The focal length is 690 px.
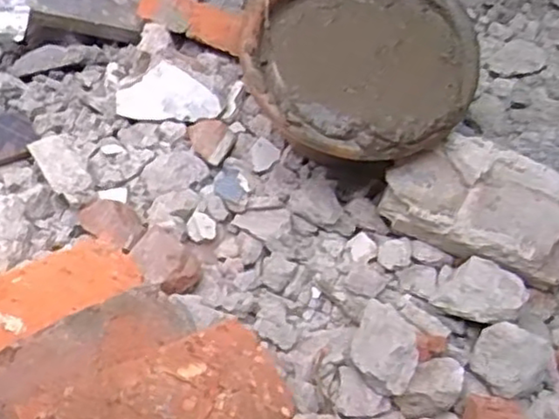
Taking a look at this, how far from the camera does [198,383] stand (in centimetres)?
42.5

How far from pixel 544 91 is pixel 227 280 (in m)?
0.49

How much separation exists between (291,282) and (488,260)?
208 mm

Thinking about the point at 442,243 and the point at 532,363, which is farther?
the point at 442,243

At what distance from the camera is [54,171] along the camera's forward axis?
789 mm

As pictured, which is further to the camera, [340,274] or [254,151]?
[254,151]

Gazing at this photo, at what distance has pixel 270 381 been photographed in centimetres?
43.4

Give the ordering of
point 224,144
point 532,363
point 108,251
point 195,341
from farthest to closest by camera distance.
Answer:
point 224,144, point 532,363, point 108,251, point 195,341

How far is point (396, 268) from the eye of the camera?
2.500 feet

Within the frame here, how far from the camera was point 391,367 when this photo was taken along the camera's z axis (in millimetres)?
645

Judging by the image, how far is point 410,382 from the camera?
662mm

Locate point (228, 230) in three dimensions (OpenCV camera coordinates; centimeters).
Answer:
(-5.9, 2.4, 80.0)

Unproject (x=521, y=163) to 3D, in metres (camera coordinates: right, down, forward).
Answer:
(0.251, -0.048, 0.732)

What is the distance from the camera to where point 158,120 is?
879 millimetres

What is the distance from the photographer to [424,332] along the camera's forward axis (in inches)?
27.94

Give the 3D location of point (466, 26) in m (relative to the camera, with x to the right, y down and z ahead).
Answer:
(0.195, -0.191, 0.733)

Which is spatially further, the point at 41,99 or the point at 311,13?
the point at 41,99

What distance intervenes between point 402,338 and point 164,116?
0.42 meters

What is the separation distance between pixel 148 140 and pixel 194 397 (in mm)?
504

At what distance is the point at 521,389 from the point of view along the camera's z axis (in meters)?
0.66

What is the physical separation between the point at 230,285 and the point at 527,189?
329 mm

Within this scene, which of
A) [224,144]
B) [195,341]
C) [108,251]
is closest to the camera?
[195,341]

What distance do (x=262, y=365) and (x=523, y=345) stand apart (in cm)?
32.2
